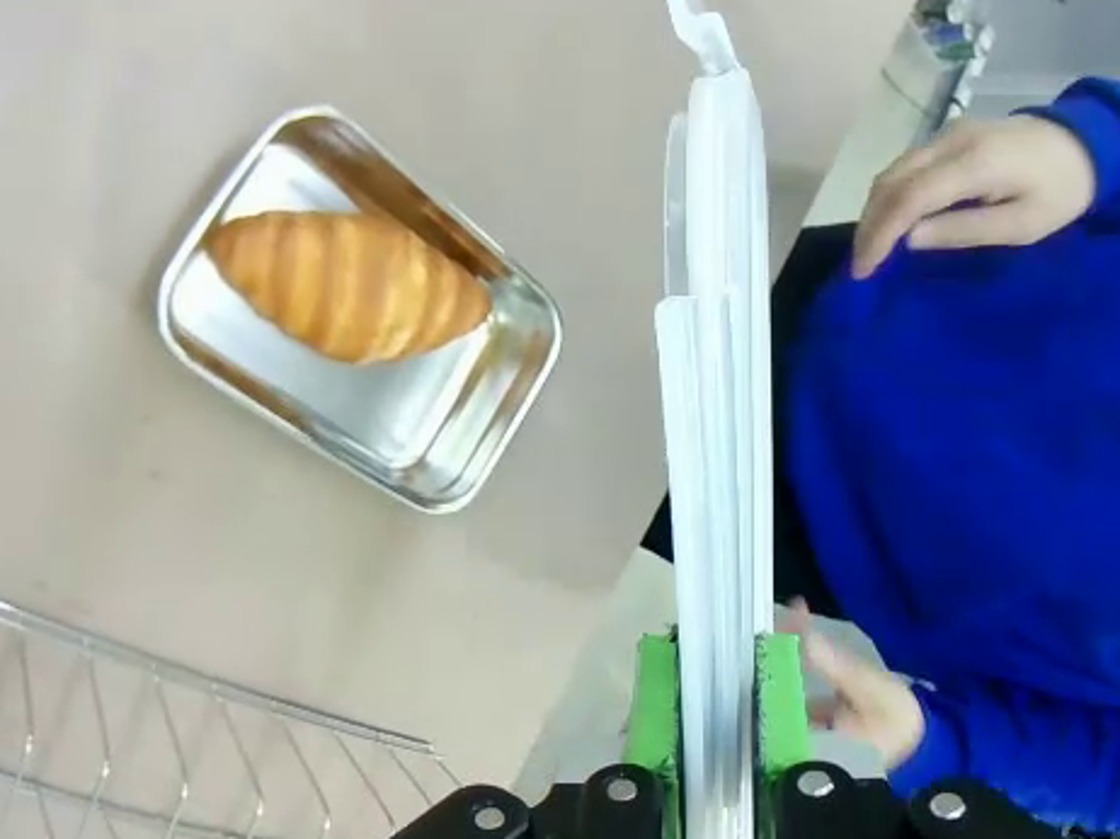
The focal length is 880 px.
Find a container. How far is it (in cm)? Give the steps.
Position in the image: (420, 425)
Edge pixels: (288, 430), (441, 200)
Size in pixels = sqrt((441 - 288)^2 + (430 - 200)^2) = 276 px
Physical size: about 12.7 cm
Depth = focal length * physical size / size in pixels = 880 * 12.7 / 276 = 40.5 cm
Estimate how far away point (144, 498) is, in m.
0.360
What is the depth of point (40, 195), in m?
0.312
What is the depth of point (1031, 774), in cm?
44.7
